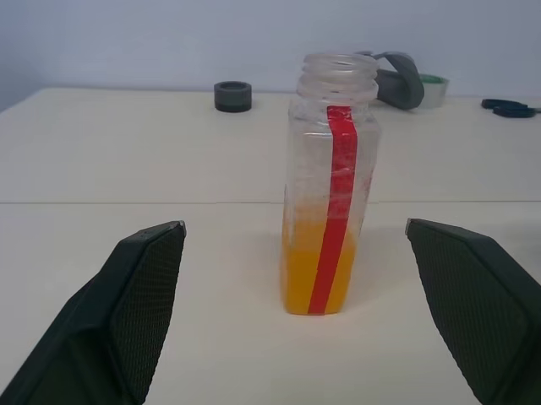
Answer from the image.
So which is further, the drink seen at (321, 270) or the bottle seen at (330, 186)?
It would be the drink.
